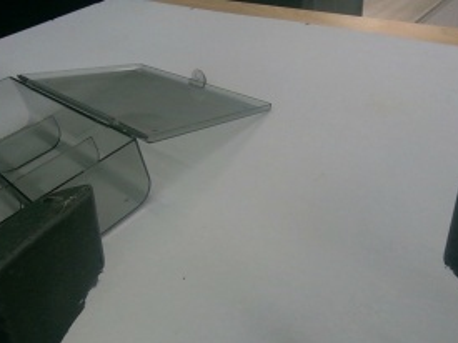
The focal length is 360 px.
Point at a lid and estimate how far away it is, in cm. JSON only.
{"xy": [155, 104], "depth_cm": 32.4}
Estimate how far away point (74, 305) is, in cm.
7.7
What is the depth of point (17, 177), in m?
0.267
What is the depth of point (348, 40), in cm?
38.6
